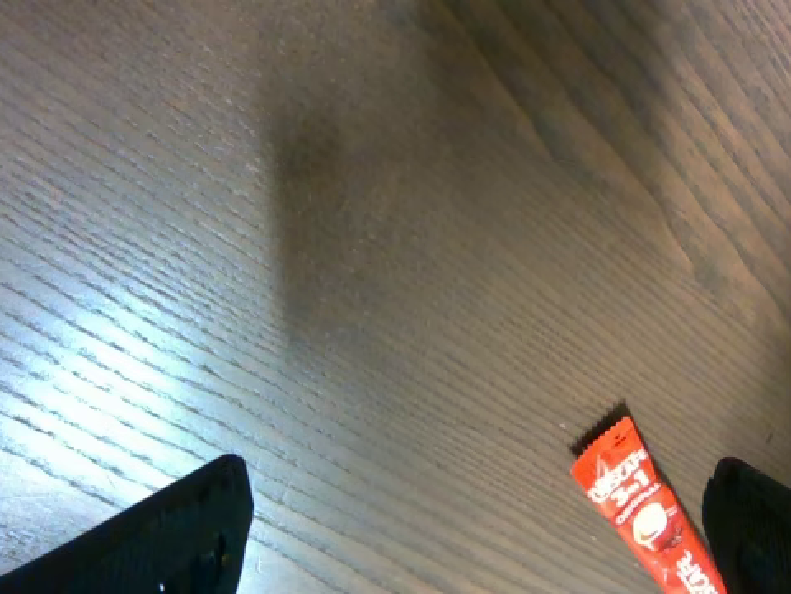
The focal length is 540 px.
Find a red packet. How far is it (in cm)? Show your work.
Position in the image: (613, 472)
Endpoints: (621, 535), (678, 502)
Apparent size = √((678 - 621)² + (535 - 502)²) = 66 px
Real size ≈ 3.1 cm
Distance from the camera = focal length × real size / apparent size = 540 × 3.1 / 66 = 25.4 cm
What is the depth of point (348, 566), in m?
0.20
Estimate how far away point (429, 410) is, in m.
0.20
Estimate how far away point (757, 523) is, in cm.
7.7
